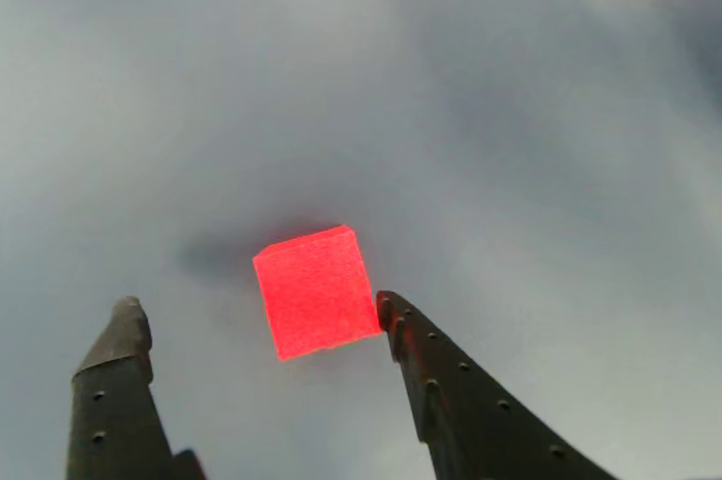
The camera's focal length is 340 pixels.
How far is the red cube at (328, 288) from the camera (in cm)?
12.2
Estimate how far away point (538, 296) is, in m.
0.17
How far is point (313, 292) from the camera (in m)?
0.12
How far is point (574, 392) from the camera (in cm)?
16.2
